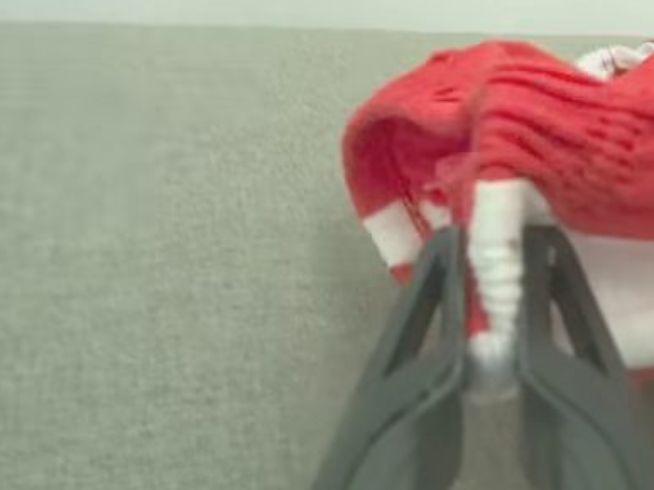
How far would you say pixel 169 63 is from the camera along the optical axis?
37.6cm

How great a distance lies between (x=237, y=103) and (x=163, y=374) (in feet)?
0.497

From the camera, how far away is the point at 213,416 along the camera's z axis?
8.37 inches

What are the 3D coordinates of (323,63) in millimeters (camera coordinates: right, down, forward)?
(0, -86, 392)

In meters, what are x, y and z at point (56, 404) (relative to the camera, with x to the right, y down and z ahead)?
(-0.064, 0.039, 0.214)

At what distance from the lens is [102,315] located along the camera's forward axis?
0.780 feet

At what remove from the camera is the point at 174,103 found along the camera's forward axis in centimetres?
33.9

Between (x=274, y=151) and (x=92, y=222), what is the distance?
73 millimetres

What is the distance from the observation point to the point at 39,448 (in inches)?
8.05

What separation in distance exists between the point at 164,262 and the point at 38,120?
0.328ft

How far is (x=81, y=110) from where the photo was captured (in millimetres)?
332

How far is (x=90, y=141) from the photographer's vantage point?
0.312 metres

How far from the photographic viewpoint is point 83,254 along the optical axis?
0.847 ft

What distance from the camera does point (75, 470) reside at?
200mm

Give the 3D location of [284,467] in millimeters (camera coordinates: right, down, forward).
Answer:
(-9, 53, 202)
